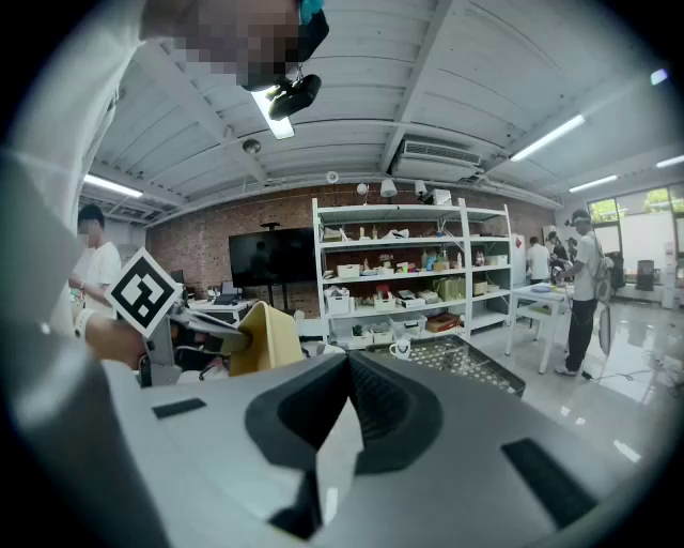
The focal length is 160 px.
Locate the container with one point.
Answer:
[267, 336]

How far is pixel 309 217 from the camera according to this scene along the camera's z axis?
7.891 ft

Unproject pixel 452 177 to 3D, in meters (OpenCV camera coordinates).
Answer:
(1.800, -1.624, 2.239)

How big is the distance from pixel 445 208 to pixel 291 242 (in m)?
2.057

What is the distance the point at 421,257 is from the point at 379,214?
2.952ft

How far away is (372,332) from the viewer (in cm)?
191.4

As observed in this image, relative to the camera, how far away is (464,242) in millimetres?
1897

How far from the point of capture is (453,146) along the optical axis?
182.9 cm

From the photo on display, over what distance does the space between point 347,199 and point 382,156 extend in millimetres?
878

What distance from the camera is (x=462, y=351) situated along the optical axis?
29.02 inches

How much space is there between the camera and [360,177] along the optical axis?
2.290m

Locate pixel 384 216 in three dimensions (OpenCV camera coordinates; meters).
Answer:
(0.526, -0.790, 2.207)

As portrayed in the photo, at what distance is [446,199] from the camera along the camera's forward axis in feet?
6.318

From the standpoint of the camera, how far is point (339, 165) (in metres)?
2.419

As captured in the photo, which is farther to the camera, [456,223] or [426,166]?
[456,223]

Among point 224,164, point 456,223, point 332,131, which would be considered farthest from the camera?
point 456,223

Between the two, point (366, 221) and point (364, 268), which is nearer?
point (364, 268)

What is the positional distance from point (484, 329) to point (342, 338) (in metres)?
2.334
